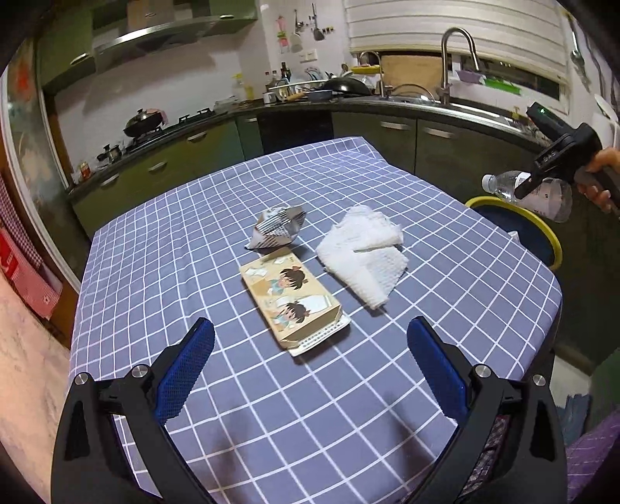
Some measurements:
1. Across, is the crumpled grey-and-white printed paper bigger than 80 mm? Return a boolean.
False
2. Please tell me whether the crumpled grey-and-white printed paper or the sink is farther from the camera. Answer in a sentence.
I'd go with the sink.
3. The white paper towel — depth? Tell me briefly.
Roughly 229 mm.
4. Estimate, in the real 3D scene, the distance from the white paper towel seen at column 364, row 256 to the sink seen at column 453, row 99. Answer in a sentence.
I get 1253 mm.
